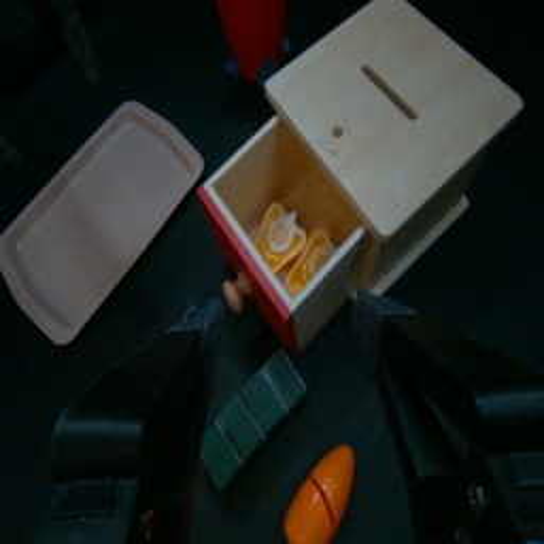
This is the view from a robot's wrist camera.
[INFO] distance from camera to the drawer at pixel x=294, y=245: 308 mm.
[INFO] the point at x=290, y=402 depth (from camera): 261 mm.
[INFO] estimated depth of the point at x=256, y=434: 254 mm.
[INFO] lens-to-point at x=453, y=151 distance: 235 mm.
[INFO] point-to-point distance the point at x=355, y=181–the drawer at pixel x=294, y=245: 90 mm.
